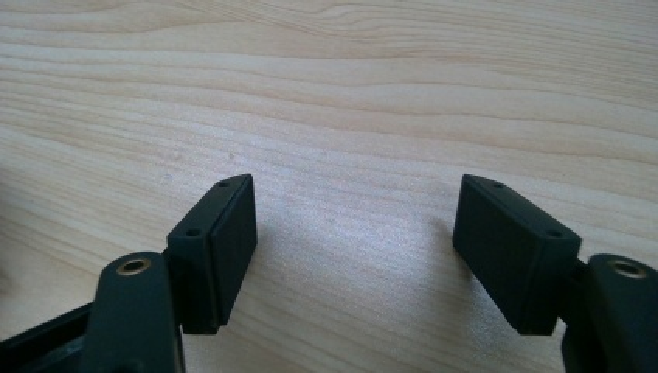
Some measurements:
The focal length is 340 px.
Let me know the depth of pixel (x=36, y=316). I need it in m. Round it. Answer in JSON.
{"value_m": 0.10}

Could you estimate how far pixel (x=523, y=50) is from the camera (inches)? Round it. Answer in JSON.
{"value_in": 6}

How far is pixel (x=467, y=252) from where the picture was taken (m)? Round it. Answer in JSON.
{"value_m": 0.09}

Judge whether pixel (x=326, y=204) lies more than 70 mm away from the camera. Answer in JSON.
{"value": true}

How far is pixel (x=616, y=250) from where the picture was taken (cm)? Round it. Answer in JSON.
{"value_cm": 11}

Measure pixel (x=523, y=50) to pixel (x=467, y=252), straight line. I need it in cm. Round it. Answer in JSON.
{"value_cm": 11}

